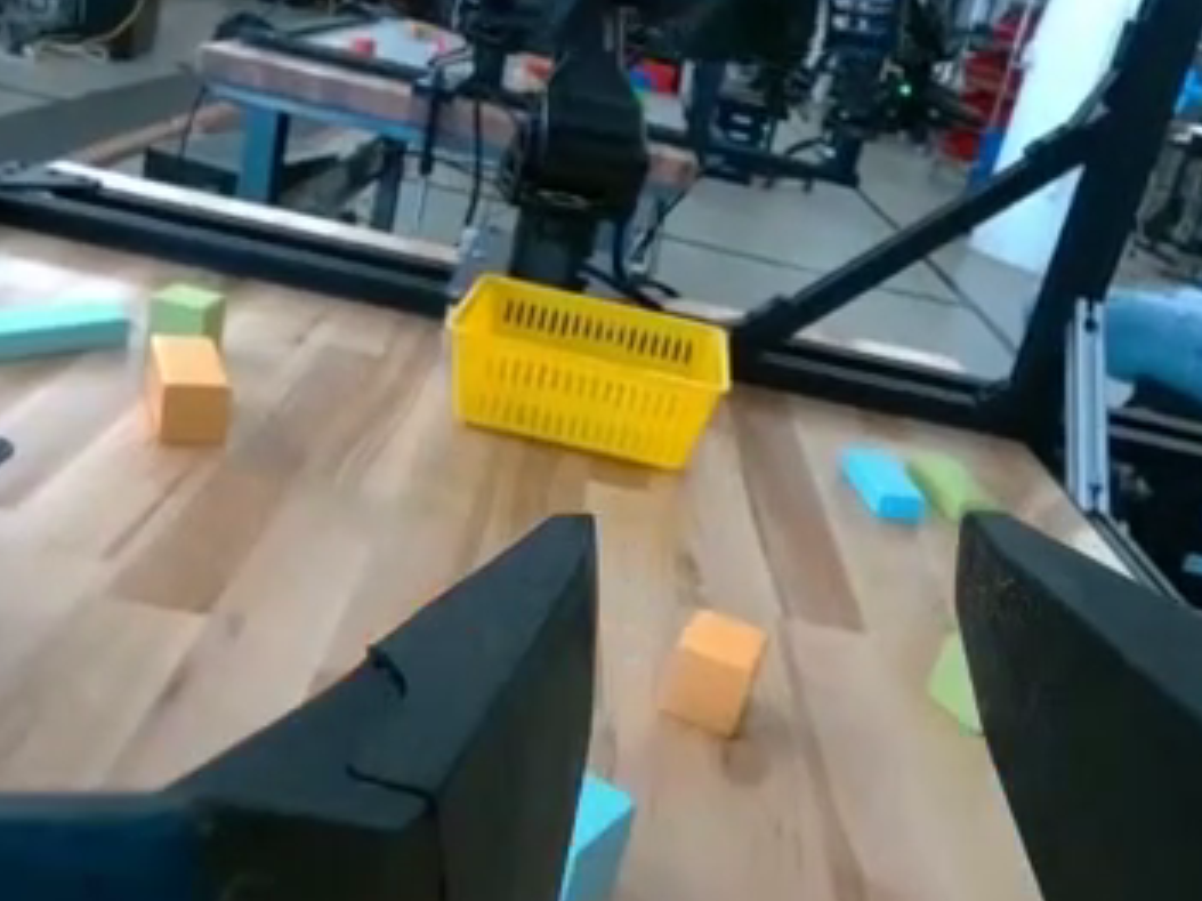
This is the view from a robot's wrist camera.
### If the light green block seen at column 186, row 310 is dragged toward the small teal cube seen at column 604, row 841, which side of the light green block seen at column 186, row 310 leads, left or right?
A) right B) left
A) right

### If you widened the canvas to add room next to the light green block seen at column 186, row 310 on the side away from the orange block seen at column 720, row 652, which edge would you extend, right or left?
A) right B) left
B) left

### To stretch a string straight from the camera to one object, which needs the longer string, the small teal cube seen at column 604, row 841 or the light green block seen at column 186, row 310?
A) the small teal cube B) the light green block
B) the light green block

